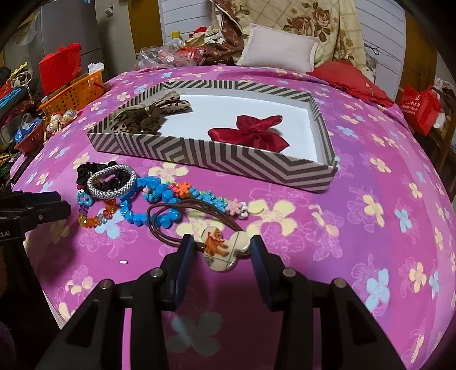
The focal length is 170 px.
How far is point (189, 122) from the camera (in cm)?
25.1
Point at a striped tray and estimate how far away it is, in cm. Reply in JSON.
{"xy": [228, 159], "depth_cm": 15.9}
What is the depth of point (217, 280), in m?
0.112
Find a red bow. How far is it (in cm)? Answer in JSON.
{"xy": [251, 131], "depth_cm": 18.5}
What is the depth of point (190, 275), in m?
0.114
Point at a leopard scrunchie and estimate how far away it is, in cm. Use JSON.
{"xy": [142, 114], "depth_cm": 24.2}
